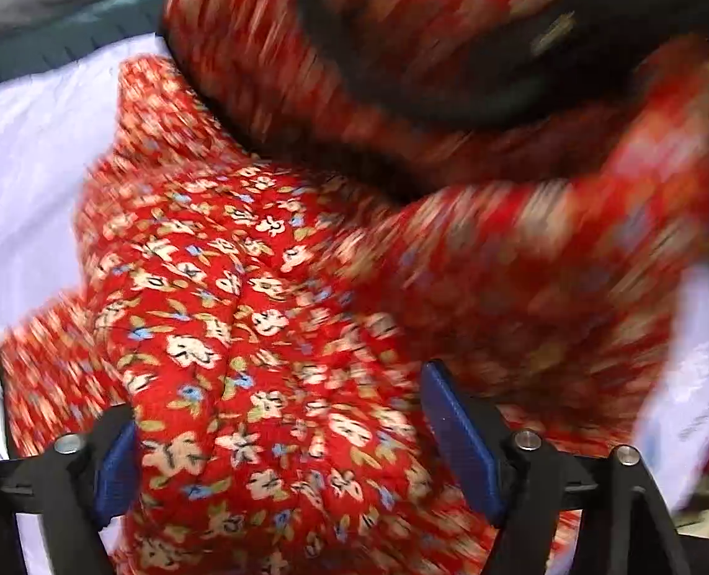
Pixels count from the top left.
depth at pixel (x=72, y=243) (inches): 11.3
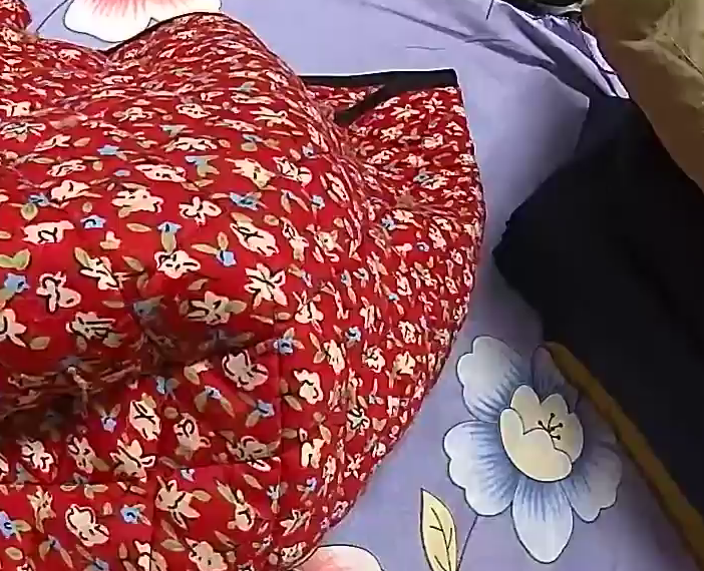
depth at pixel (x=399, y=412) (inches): 9.8
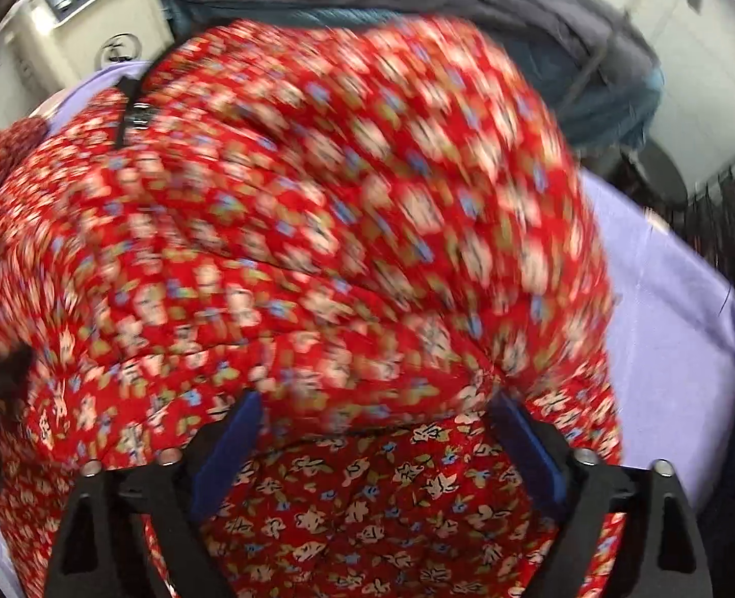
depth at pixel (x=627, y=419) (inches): 5.5
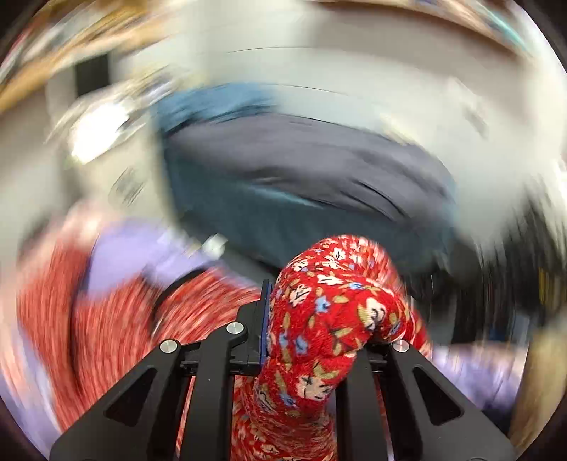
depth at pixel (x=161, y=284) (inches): 11.1
